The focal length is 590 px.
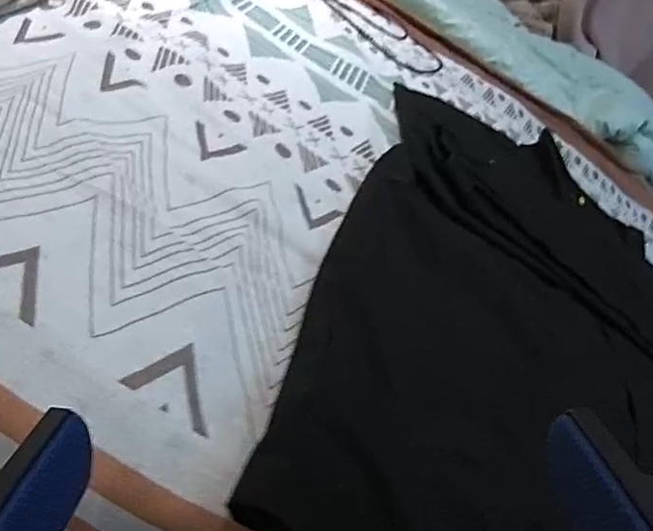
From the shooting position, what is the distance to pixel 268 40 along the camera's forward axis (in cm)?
58.6

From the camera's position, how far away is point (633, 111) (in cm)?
120.5

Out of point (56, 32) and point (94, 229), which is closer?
point (94, 229)

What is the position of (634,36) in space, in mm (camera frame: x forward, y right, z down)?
(1454, 898, -652)

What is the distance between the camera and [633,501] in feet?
0.25

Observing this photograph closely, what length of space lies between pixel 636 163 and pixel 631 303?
0.78m

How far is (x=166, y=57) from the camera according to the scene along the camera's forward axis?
16.28 inches

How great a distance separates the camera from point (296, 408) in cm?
22.9

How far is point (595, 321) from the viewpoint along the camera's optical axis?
0.50 metres

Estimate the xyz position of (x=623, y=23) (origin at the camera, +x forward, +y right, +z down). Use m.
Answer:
(1.435, 0.856, -0.682)

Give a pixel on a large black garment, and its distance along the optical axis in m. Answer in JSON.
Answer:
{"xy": [504, 373], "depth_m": 0.348}

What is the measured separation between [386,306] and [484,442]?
0.09 metres

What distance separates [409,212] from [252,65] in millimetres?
212

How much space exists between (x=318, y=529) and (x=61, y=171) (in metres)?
0.20

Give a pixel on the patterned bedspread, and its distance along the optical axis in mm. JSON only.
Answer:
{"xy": [81, 192], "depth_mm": 267}

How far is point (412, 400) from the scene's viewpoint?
27.6cm

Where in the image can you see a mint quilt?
[504, 28]

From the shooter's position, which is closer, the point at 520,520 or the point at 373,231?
the point at 520,520

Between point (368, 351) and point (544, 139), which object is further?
point (544, 139)

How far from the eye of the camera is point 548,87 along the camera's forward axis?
3.849ft
